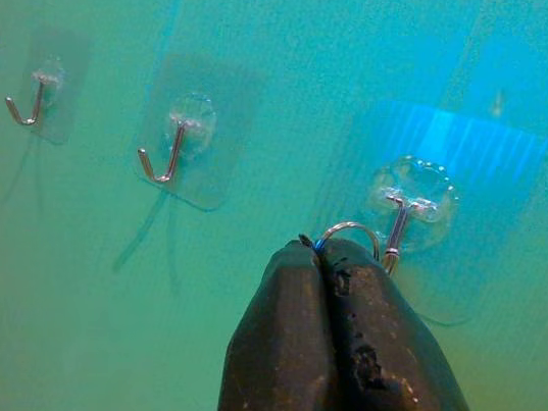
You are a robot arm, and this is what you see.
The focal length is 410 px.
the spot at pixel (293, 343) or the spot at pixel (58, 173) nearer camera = The spot at pixel (293, 343)
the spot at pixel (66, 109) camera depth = 24.7 centimeters
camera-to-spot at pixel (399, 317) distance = 6.7 centimeters
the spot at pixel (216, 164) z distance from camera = 18.8 centimeters
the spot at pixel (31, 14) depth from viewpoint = 26.9 centimeters
